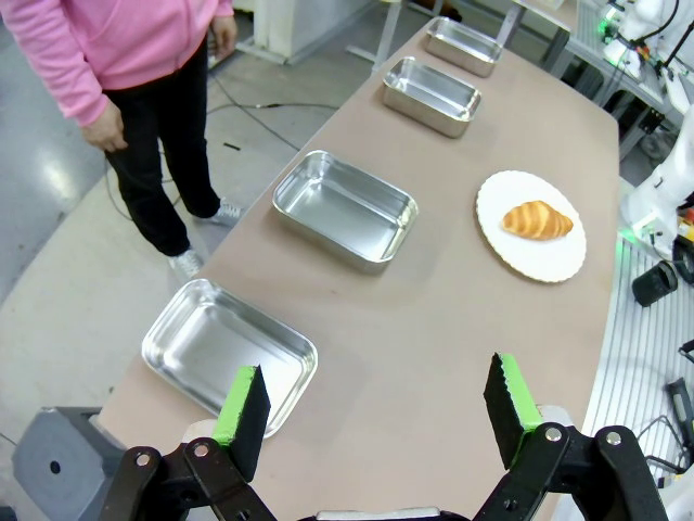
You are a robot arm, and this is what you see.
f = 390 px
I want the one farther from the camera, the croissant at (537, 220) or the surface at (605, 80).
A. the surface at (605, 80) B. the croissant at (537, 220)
A
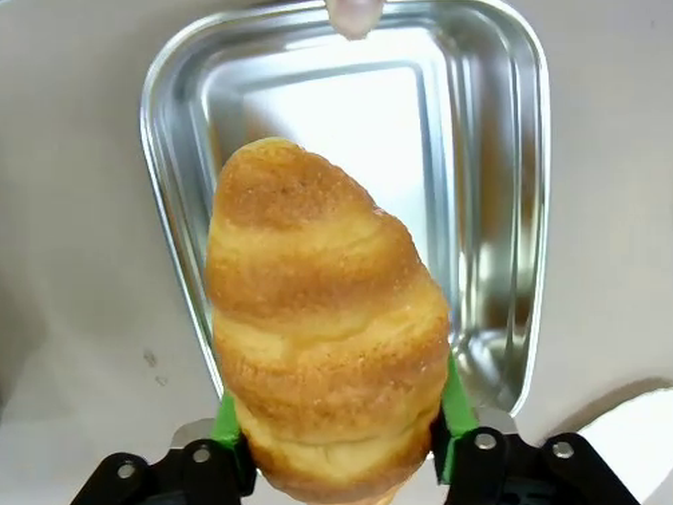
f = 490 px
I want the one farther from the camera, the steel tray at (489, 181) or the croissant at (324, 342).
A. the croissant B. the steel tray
B
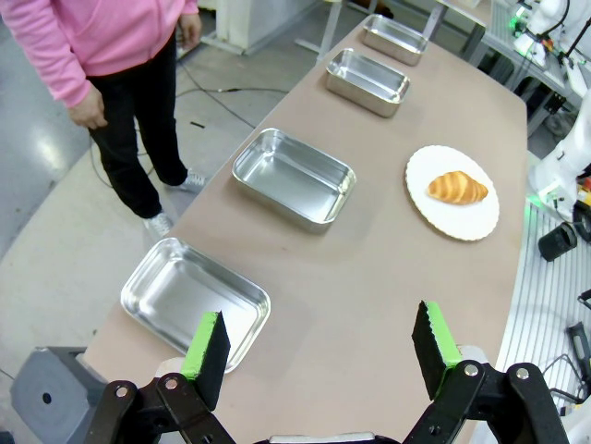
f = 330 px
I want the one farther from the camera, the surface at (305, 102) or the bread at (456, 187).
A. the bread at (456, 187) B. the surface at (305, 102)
B
